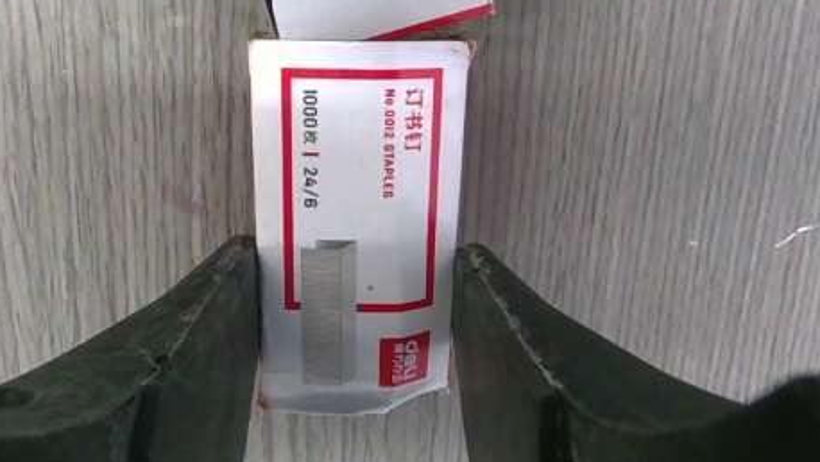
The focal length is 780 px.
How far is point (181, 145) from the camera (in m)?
0.143
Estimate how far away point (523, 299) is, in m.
0.109
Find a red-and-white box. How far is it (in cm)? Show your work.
Position in the image: (358, 102)
Edges: (256, 225), (455, 228)
Size in the image = √((455 − 256)² + (228 − 225)²) = 199 px
True size ≈ 3.4 cm
Depth = focal length × true size ÷ size in the image = 780 × 3.4 ÷ 199 = 13.3 cm
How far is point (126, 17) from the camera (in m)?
0.136
